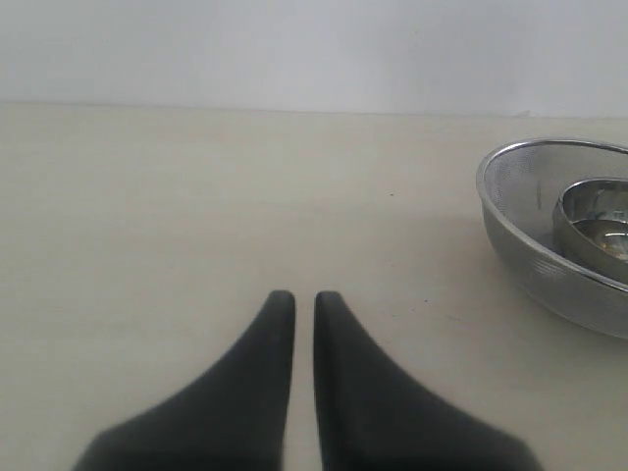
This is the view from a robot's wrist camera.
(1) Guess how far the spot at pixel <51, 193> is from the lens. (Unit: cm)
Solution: 47.5 centimetres
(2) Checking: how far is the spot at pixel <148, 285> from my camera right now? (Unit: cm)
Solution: 37.3 centimetres
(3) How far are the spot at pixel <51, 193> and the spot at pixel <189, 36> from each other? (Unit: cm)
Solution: 27.4 centimetres
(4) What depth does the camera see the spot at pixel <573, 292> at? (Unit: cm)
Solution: 28.5 centimetres
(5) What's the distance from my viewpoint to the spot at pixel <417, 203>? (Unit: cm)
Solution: 48.6 centimetres
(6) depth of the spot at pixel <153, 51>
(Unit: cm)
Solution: 63.5 centimetres
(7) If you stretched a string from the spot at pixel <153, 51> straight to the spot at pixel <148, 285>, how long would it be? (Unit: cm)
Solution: 38.3 centimetres
